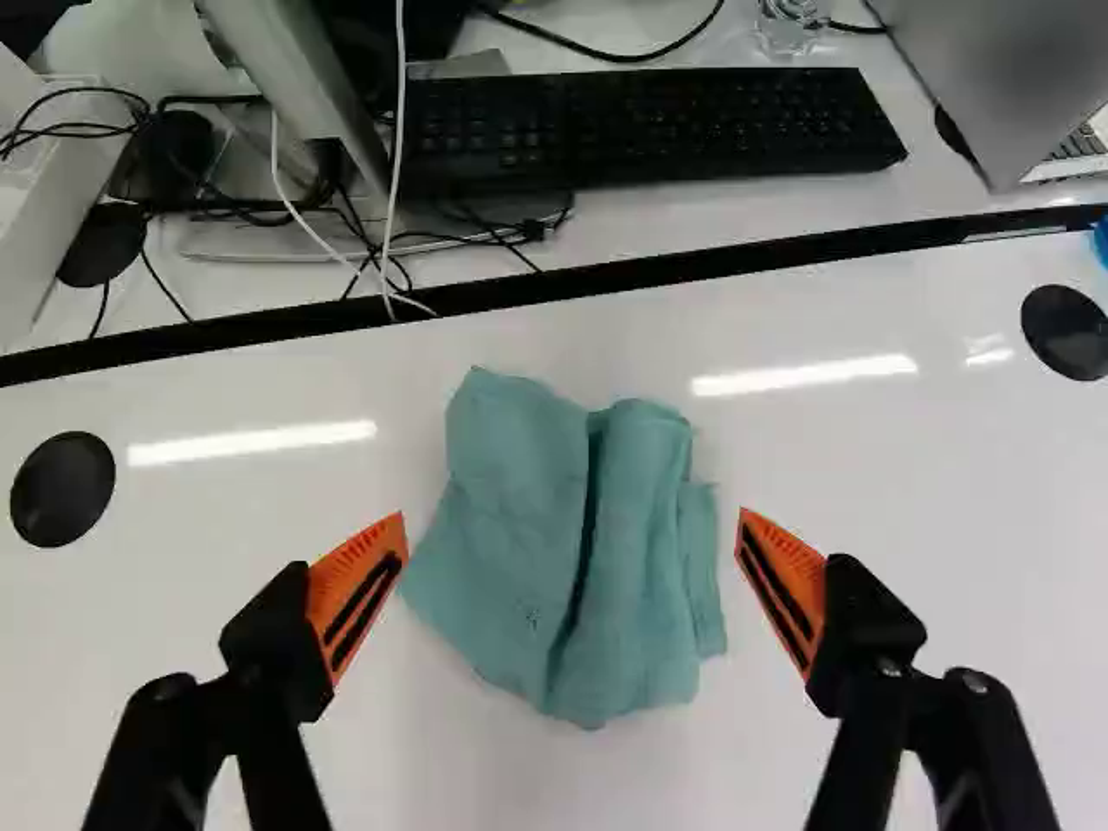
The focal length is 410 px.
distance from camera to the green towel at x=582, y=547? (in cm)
27.2cm
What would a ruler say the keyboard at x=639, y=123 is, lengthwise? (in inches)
16.7in
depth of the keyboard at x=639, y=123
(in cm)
35.2cm
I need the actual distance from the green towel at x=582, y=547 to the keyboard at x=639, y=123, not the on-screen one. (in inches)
14.0in
